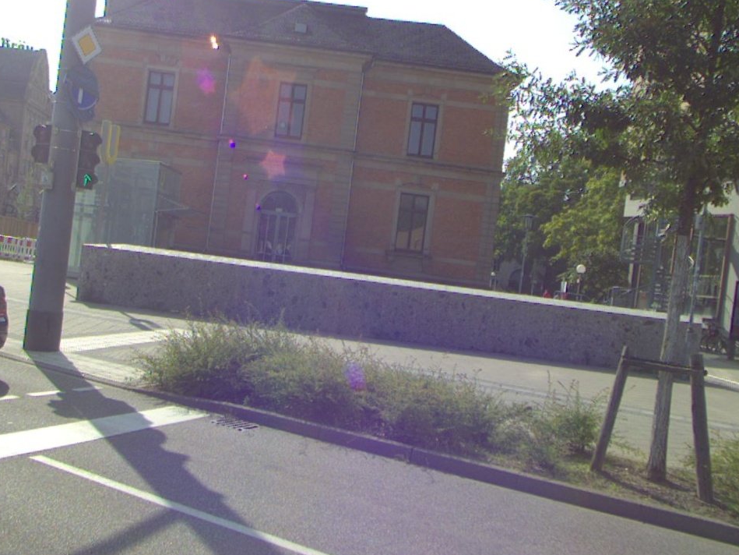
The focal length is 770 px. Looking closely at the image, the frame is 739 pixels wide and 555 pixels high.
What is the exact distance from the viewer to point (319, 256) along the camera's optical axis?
114ft

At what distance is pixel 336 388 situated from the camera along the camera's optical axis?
825 centimetres

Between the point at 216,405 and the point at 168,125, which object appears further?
the point at 168,125

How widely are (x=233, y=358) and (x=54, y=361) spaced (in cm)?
275

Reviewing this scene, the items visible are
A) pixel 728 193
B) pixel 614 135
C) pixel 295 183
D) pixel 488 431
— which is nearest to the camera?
pixel 614 135

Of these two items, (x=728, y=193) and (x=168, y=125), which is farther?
(x=168, y=125)

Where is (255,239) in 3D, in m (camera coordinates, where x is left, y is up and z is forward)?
(5.25, 1.64, 34.51)

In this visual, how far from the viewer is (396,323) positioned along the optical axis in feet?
58.6

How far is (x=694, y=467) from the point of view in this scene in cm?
744

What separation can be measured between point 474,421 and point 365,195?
28000mm

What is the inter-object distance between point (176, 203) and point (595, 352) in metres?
16.4

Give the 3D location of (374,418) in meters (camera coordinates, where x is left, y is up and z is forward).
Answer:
(-0.03, -1.41, 8.01)

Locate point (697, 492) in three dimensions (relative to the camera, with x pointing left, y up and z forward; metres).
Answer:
(-2.84, -1.82, 7.11)

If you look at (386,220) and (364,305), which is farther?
(386,220)

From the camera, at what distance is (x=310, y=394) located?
8.14 metres

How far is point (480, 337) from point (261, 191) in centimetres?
1889

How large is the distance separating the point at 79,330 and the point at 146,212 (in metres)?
13.2

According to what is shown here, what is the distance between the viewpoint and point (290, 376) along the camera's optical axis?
8.49m

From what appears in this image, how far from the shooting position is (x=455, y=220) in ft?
118

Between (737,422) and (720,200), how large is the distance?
572 cm

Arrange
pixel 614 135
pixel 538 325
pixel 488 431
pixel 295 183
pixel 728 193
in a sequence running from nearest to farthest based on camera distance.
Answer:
1. pixel 614 135
2. pixel 728 193
3. pixel 488 431
4. pixel 538 325
5. pixel 295 183

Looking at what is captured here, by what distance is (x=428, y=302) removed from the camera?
17822 millimetres

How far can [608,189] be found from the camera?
65.3 metres
